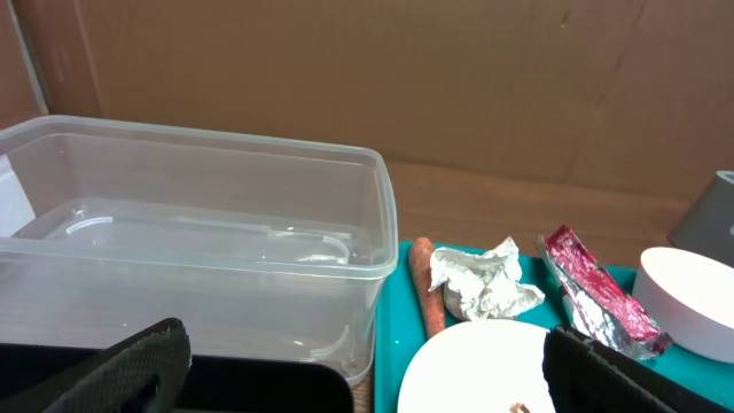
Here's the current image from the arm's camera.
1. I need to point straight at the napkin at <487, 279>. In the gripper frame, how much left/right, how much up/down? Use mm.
102 millimetres right; 121 millimetres down
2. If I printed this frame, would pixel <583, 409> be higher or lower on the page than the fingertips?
lower
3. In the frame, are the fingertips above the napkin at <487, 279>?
no
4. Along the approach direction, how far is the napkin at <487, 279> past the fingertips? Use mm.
approx. 185 millimetres
